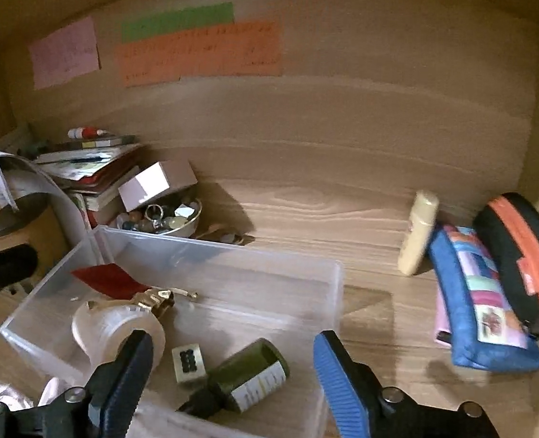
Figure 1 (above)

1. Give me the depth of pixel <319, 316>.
0.279 m
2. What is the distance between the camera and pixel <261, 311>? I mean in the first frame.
0.287 m
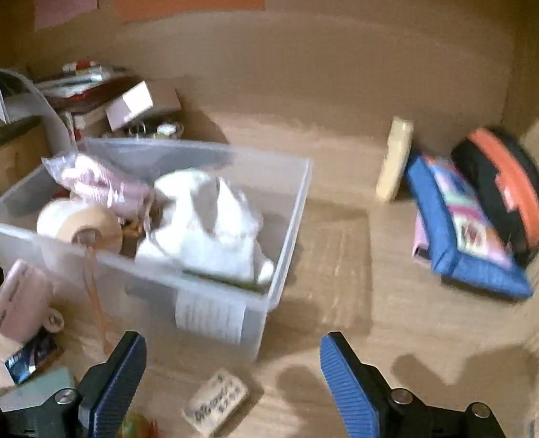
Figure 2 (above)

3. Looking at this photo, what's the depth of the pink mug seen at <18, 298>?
0.135 m
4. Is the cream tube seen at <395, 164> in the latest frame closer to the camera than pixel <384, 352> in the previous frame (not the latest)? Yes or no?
no
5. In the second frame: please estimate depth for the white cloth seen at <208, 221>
0.211 m
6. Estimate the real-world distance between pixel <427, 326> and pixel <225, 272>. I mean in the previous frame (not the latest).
0.220 m
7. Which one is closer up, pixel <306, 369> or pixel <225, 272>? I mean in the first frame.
pixel <306, 369>
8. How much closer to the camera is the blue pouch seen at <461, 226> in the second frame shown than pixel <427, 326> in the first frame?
0.052 m
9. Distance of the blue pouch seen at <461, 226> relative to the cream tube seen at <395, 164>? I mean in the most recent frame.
0.121 m
